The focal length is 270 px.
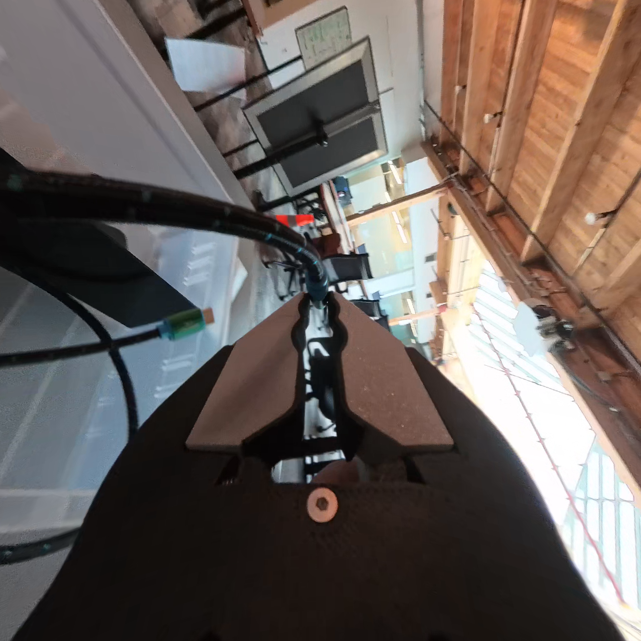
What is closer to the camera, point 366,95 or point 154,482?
point 154,482

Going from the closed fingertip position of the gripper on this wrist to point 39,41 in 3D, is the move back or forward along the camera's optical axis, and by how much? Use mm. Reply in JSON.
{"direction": "forward", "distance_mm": 56}

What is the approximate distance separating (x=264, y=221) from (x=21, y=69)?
326 millimetres

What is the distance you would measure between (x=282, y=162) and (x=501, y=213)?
515.5cm

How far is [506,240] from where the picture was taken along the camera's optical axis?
4338 mm

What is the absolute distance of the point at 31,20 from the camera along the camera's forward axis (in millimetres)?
199

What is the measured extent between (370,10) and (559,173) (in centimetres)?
429.7

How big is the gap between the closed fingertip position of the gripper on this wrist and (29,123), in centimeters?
28.5

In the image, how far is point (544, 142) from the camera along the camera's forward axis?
3.358 m

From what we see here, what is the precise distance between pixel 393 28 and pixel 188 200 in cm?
700.1

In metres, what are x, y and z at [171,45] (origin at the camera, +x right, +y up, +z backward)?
(-0.878, 1.613, -1.580)

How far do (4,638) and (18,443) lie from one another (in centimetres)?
9.8

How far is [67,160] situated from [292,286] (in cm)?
293.0

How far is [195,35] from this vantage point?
1.776 metres

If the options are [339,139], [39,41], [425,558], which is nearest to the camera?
[425,558]

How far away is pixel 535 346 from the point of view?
10.519ft

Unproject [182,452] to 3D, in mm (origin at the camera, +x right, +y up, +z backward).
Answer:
(-32, -30, -62)

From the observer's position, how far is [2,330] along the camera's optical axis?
172mm

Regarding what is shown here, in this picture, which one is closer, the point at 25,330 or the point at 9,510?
the point at 9,510

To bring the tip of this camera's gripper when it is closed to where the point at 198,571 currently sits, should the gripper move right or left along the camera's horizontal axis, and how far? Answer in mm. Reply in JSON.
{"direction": "left", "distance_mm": 18}

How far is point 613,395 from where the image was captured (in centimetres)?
301.1

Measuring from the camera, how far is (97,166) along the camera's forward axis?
0.268m

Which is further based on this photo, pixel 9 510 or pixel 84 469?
pixel 84 469

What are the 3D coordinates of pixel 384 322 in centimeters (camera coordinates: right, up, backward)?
(96.5, -2.8, -403.6)

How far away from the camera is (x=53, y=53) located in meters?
0.213

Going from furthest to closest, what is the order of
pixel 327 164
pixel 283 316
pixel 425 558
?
pixel 327 164 → pixel 283 316 → pixel 425 558

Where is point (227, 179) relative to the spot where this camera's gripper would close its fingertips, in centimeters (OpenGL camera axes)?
(-19.2, 27.7, -40.2)
